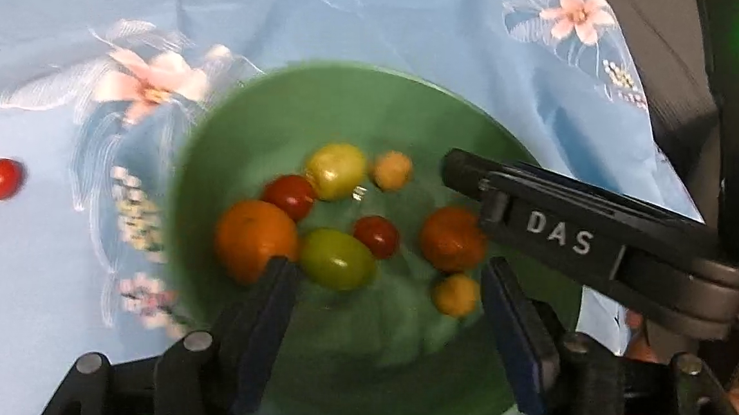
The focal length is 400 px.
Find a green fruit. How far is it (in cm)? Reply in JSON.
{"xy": [333, 257], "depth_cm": 20.0}
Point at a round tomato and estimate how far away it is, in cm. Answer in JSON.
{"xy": [289, 193], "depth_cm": 22.0}
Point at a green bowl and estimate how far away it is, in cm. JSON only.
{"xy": [368, 361], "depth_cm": 19.6}
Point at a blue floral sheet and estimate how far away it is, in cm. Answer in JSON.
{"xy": [154, 10], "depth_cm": 30.2}
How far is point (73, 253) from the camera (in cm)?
16.9
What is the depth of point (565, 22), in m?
0.52
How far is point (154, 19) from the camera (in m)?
0.30
